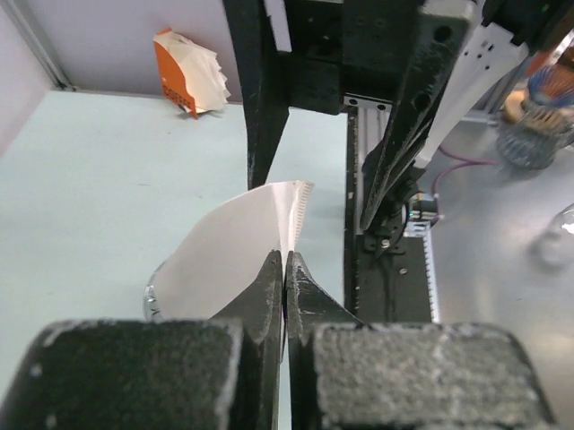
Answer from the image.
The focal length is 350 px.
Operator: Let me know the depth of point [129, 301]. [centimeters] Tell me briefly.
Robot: Measured from the camera, point [129, 301] is 55.3 cm away.
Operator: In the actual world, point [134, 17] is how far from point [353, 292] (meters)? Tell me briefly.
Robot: Measured point to point, point [134, 17] and point [353, 292] are 0.702 m apart.
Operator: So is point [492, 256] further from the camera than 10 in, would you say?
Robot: Yes.
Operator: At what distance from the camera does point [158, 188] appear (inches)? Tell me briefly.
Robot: Relative to the camera, point [158, 188] sits at a depth of 26.4 in.
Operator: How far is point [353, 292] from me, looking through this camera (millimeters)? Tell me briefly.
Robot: Seen from the camera, point [353, 292] lies at a depth of 570 mm.
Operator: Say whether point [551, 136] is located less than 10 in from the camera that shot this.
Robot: No.
